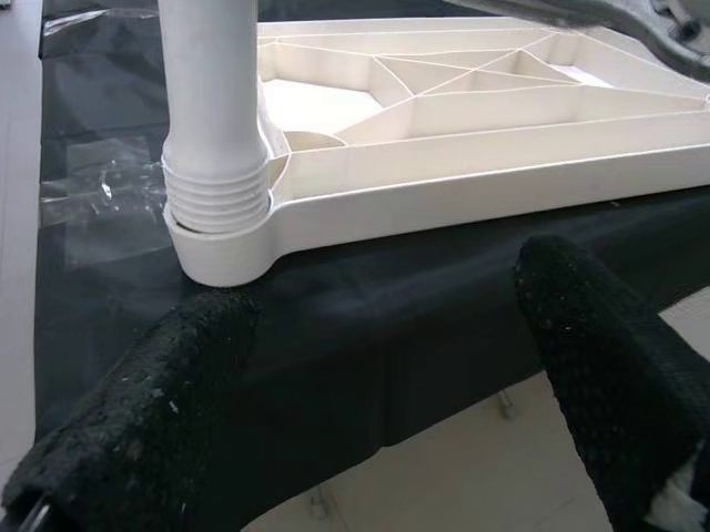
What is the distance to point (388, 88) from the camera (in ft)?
1.239

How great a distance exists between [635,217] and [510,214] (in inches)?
3.82

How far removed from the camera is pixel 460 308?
261mm

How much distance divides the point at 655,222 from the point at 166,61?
323mm

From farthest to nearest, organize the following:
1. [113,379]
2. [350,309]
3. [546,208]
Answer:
1. [546,208]
2. [350,309]
3. [113,379]

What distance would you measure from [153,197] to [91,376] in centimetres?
13.3

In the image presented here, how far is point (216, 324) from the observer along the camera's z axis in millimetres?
82

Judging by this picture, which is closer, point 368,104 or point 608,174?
point 608,174

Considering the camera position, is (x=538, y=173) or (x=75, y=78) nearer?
(x=538, y=173)

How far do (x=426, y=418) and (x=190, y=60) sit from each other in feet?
0.842

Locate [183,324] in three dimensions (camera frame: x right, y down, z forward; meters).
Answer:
(-0.030, 0.010, 0.077)

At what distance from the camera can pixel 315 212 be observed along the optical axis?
0.803 feet

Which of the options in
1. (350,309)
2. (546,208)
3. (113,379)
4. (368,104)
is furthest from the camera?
(368,104)

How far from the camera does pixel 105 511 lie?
54 millimetres

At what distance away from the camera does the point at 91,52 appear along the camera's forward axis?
18.43 inches

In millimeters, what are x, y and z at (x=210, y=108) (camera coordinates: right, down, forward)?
(-59, -62, 177)

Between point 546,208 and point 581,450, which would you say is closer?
point 581,450

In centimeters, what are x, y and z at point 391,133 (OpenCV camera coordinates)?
(2.1, -9.3, 32.2)

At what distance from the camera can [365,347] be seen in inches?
9.37

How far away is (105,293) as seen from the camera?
0.758 feet

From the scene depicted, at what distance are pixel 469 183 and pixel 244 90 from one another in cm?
14.3

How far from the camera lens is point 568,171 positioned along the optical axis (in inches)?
11.38

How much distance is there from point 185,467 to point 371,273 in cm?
19.0
